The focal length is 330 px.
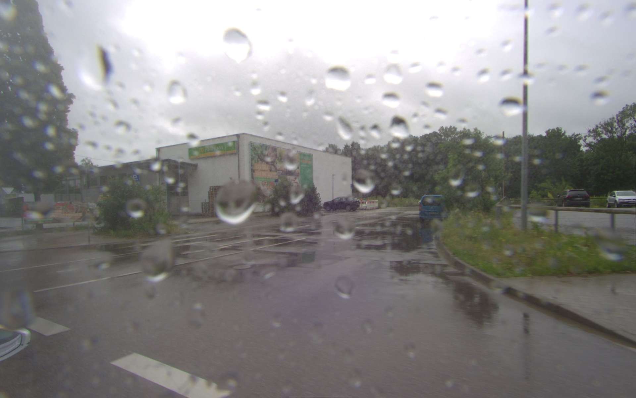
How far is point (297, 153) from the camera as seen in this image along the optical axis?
40983 millimetres

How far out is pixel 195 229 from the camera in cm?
1764

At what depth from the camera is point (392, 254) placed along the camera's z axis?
365 inches

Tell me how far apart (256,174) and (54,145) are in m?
17.7

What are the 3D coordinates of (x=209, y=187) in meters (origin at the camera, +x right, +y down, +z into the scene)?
(-12.03, -1.81, 36.05)

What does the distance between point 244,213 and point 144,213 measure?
13.4 m

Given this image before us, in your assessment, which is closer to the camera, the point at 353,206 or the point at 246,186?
the point at 246,186

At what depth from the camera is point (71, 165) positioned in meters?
20.9

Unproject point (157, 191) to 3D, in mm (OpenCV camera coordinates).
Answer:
(-9616, -758, 19443)

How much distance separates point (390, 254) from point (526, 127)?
5688mm

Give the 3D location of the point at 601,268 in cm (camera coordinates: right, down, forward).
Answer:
(518, 112, 596)

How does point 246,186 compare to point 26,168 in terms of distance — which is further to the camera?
point 246,186

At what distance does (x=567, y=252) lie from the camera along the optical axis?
6645 millimetres

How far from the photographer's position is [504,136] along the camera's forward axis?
110 feet

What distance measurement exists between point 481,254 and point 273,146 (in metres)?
31.3

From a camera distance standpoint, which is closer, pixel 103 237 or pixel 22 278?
pixel 22 278

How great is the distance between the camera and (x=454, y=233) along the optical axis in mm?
10789

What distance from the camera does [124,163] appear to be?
44.3 m

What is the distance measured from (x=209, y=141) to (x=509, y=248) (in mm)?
33476

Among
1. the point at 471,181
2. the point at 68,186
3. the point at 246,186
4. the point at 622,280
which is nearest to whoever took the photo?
the point at 622,280

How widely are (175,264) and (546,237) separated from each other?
8920 millimetres

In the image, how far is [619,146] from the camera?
253 feet

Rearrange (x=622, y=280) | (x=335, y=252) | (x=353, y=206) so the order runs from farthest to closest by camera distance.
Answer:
(x=353, y=206) → (x=335, y=252) → (x=622, y=280)
